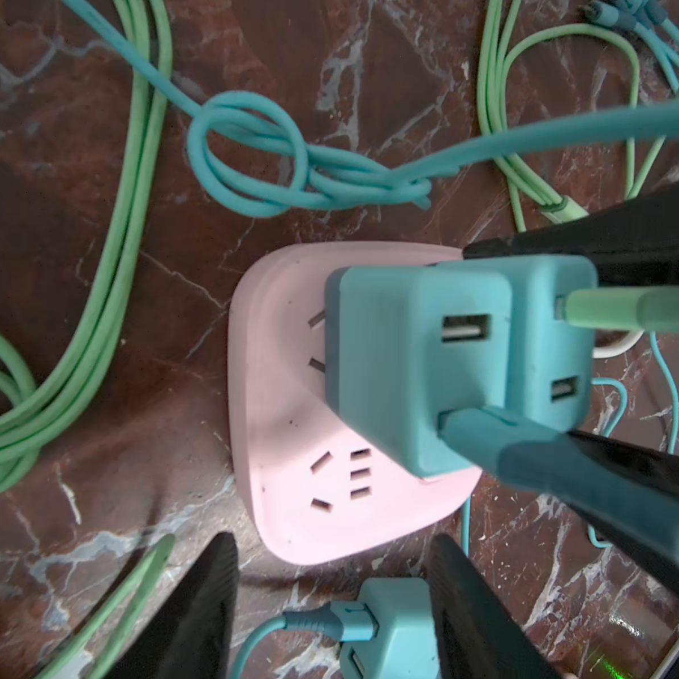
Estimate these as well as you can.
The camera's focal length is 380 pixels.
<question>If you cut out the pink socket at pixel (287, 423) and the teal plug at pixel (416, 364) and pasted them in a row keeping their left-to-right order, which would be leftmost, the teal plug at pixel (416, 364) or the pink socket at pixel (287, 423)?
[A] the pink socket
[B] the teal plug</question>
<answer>A</answer>
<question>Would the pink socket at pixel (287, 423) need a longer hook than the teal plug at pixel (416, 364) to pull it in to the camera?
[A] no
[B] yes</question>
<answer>B</answer>
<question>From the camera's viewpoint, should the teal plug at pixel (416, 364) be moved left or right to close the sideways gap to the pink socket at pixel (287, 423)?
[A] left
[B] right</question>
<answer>A</answer>
